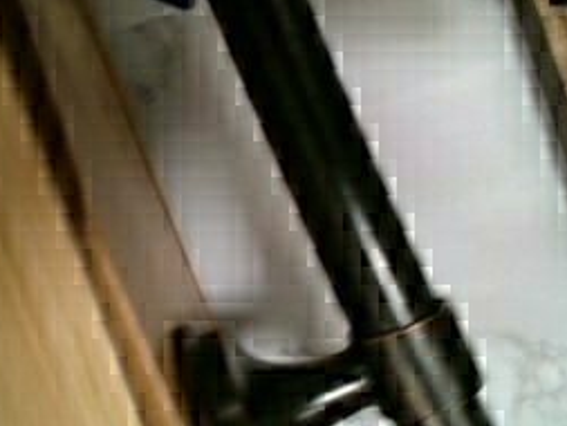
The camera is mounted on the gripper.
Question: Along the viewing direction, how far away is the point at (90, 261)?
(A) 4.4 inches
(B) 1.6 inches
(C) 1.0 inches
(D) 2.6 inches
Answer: (A) 4.4 inches

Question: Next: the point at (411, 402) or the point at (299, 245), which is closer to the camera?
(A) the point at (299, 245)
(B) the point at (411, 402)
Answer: (B) the point at (411, 402)

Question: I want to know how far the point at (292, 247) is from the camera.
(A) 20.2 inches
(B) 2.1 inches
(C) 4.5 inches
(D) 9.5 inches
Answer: (D) 9.5 inches

